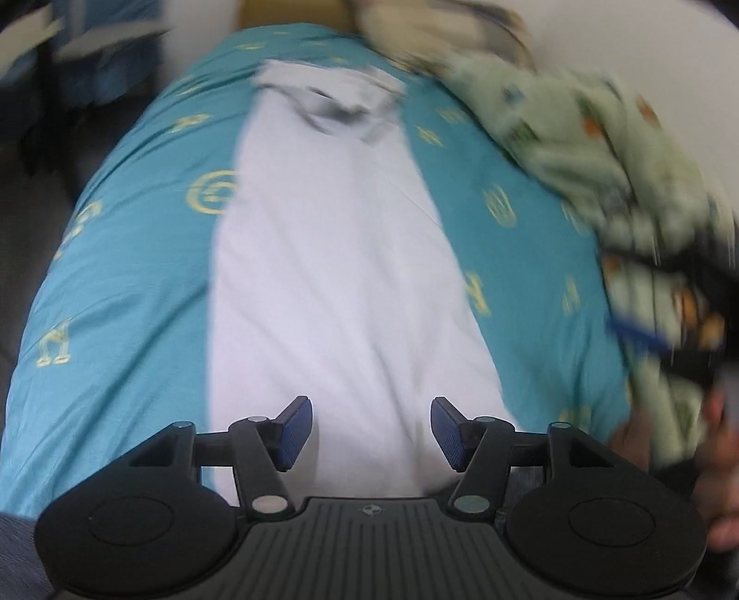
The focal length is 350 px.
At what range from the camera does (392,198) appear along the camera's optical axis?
1.246ft

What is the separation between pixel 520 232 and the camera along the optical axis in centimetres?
47.3

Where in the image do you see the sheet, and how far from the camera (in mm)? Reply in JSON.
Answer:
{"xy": [130, 277], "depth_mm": 253}

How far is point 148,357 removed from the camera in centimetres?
22.3

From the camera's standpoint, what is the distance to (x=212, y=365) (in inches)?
9.31

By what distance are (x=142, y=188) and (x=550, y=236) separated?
586 mm

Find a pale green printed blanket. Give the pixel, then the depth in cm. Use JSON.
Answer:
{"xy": [601, 153], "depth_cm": 48.9}

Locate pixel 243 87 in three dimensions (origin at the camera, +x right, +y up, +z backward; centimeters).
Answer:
(-23.0, 41.5, -47.4)

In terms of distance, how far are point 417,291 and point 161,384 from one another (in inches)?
9.19

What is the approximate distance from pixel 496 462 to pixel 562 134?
2.177 ft

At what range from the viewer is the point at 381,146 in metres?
0.435

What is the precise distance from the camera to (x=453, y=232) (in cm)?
40.4

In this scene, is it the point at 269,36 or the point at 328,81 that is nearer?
the point at 328,81

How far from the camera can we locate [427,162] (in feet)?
1.576

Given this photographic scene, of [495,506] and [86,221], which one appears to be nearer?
[495,506]

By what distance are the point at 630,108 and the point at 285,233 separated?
2.154 feet

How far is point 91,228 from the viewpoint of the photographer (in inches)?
10.75

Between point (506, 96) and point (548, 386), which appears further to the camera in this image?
point (506, 96)

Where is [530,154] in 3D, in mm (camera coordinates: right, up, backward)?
(297, 316, -546)
